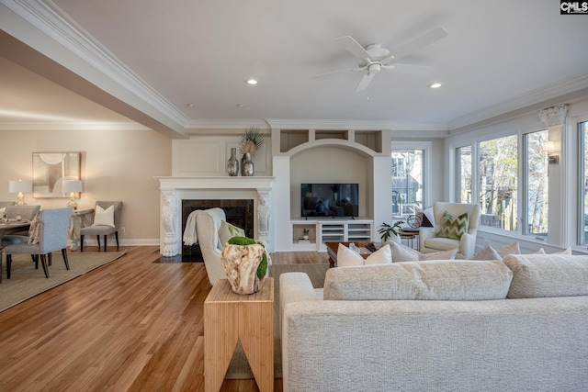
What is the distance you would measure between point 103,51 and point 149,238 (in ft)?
13.5

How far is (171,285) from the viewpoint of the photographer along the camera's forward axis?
3.61m

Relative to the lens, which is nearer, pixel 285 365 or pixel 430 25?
pixel 285 365

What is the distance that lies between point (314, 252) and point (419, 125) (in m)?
3.26

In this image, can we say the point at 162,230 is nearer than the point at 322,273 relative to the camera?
No

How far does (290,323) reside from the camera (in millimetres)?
1234

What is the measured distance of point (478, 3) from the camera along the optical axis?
201 centimetres

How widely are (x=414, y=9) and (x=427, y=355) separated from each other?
222cm

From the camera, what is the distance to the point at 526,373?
4.22 ft

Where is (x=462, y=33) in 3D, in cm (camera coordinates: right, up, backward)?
(140, 135, -241)

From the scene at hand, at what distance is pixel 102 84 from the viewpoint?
2838 mm

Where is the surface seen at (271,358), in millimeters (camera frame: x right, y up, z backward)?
(-124, -893, -1592)

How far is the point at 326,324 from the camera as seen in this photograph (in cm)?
124

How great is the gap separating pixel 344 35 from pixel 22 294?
170 inches

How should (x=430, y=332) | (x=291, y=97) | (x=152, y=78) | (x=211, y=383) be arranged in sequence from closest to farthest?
(x=430, y=332), (x=211, y=383), (x=152, y=78), (x=291, y=97)

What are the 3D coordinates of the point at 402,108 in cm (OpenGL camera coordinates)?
(177, 142, -471)

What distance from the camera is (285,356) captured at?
1.34m

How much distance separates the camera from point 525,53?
2.78 meters

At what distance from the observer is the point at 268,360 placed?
1590mm

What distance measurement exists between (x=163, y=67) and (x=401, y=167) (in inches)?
195

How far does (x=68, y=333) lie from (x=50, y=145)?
4995 millimetres

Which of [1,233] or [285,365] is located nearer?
[285,365]

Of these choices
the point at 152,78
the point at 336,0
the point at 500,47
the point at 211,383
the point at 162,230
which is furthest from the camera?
the point at 162,230
